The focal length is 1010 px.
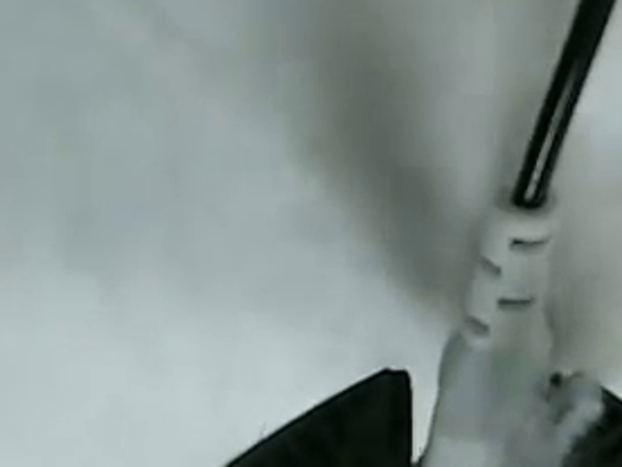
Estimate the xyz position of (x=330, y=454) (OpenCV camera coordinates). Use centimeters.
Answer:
(0.2, 2.5, 11.4)

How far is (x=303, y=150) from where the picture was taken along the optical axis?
0.121 meters

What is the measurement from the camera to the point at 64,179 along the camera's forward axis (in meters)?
0.139

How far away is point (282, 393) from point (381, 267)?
0.031 meters

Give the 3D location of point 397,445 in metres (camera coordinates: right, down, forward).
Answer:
(0.010, 0.025, 0.121)

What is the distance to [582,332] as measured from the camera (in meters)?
0.118

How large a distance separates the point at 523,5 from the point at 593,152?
0.017 meters

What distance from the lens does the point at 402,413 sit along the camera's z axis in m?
0.123

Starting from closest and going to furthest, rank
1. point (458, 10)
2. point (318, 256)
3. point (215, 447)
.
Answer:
1. point (458, 10)
2. point (318, 256)
3. point (215, 447)

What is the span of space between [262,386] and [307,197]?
35 mm

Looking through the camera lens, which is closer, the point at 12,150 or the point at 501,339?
the point at 501,339

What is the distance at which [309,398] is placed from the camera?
0.475 feet

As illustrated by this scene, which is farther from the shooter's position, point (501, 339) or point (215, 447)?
point (215, 447)

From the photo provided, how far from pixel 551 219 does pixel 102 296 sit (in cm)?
6.9

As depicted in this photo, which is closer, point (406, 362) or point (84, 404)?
point (406, 362)

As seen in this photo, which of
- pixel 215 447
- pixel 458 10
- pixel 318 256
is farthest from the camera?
pixel 215 447

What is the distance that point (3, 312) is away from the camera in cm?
16.0

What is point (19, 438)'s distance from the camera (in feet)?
0.585

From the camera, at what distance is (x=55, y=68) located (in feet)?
0.424

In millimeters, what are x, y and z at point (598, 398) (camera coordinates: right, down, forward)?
(33, 19, 114)

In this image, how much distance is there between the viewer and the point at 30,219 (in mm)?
146

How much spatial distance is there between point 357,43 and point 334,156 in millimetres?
15

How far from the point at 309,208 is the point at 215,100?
0.055ft
